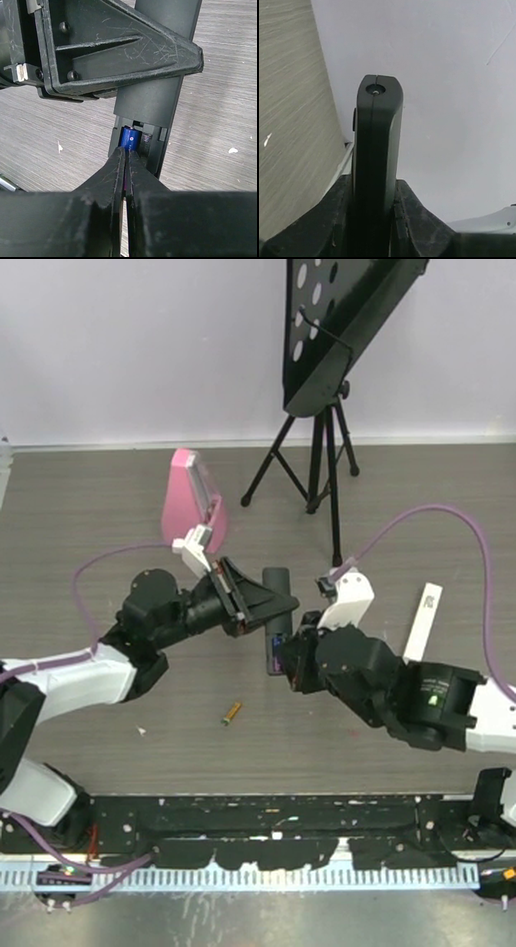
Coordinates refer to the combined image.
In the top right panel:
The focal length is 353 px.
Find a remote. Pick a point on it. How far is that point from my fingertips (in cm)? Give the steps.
Where the fingertips would meet: pixel (369, 182), depth ≈ 14.9 cm
Remote: pixel (377, 130), depth ≈ 9.0 cm
Ahead = object depth − fingertip depth = 9.0 − 14.9 = -5.9 cm
Right of the fingertips ≈ 0.3 cm
Down from the fingertips ≈ -2.1 cm
Straight-line distance = √(ahead² + right² + down²) = √((-5.9)² + 0.3² + (-2.1)²) = 6.3 cm
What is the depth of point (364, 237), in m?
0.10
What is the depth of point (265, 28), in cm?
47.1
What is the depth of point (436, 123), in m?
0.74
